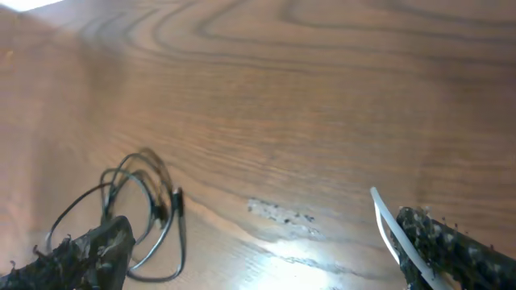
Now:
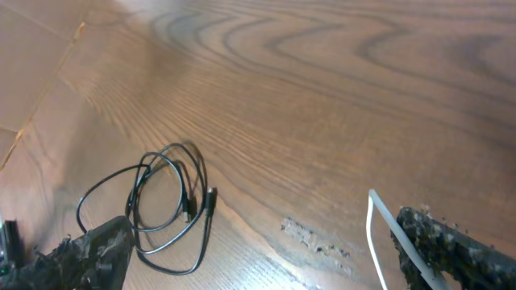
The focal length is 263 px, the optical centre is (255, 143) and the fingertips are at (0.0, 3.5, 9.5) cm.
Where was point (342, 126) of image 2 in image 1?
[282, 96]
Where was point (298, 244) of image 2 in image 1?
[267, 221]
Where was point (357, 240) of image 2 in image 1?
[318, 202]
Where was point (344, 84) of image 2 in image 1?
[276, 52]
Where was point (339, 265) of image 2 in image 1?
[307, 230]
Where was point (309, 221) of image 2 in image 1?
[271, 196]
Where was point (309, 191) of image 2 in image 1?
[265, 167]
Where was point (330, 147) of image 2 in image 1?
[276, 119]
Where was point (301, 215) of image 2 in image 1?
[264, 192]
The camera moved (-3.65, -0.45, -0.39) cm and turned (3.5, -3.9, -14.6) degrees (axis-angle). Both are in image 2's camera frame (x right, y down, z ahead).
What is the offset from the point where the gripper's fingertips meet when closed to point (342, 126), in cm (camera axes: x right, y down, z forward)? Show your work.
Match in image 1: (282, 96)
Lens distortion: small
Corrected for the turn = (282, 96) rotated by (-3.5, 3.9, 14.6) degrees = (309, 122)
Disparity in x = 309 - 342 = -33 px
Pixels from centre = 309 - 255 = 54 px
Depth = (focal length * move right - pixels from centre * move ahead) / disparity = (263 * (-3.65) - 54 * (-0.39)) / (-33) = (-959.95 - (-21.06)) / (-33) = -938.89 / (-33) = 28.5 cm
Right of the camera = (x - centre x) * depth / focal length = (342 - 255) * 28.5 / 263 = 9.4 cm
Down from the camera = (y - centre y) * depth / focal length = (126 - 143) * 28.5 / 263 = -1.8 cm
Offset = (right, down, depth) - fingertips = (9.4, -1.8, 28.5) - (0.0, 3.5, 9.5) = (9.4, -5.3, 19.0) cm
Between the fingers? no
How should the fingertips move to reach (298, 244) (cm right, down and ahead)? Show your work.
Match in image 1: (267, 221)
Lens distortion: small
Corrected for the turn = (267, 221) rotated by (-3.5, 3.9, 14.6) degrees = (263, 242)
Disparity in x = 263 - 298 = -35 px
Pixels from centre = 263 - 255 = 8 px
Depth = (focal length * move right - pixels from centre * move ahead) / disparity = (263 * (-3.65) - 8 * (-0.39)) / (-35) = (-959.95 - (-3.12)) / (-35) = -956.83 / (-35) = 27.3 cm
Right of the camera = (x - centre x) * depth / focal length = (298 - 255) * 27.3 / 263 = 4.5 cm
Down from the camera = (y - centre y) * depth / focal length = (244 - 143) * 27.3 / 263 = 10.5 cm
Offset = (right, down, depth) - fingertips = (4.5, 10.5, 27.3) - (0.0, 3.5, 9.5) = (4.5, 7.0, 17.8) cm
Between the fingers? no
